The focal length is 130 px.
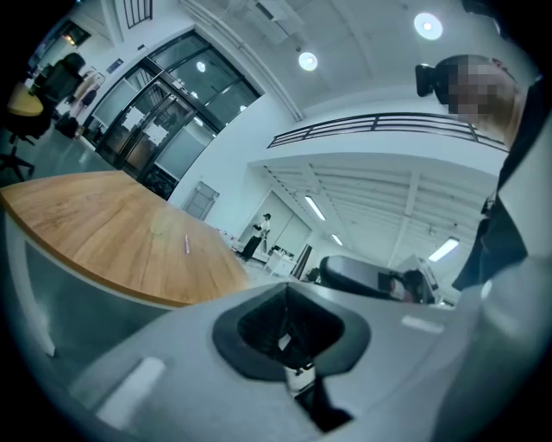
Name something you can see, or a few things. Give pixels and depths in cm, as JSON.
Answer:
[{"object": "toothbrush", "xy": [186, 244], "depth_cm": 52.1}]

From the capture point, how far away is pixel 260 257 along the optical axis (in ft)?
14.565

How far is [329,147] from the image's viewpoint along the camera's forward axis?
5.316 feet

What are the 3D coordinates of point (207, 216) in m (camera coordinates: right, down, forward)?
(-1.822, -0.042, 3.033)

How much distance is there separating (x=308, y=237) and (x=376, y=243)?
119.27 inches

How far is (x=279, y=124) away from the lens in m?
3.527

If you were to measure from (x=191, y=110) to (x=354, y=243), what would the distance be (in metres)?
6.314

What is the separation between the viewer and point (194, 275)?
37.3cm

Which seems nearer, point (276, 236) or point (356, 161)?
point (356, 161)

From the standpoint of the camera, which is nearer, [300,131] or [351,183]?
[351,183]

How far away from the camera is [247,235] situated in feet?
13.103

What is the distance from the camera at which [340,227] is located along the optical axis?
388.0 centimetres

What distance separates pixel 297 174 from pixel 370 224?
83.50 inches

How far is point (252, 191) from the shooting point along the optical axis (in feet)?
11.952

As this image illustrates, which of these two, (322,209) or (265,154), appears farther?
(322,209)

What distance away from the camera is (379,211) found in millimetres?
2172

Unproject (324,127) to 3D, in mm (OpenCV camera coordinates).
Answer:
(894, -1805, 2210)

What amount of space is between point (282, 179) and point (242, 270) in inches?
135.58
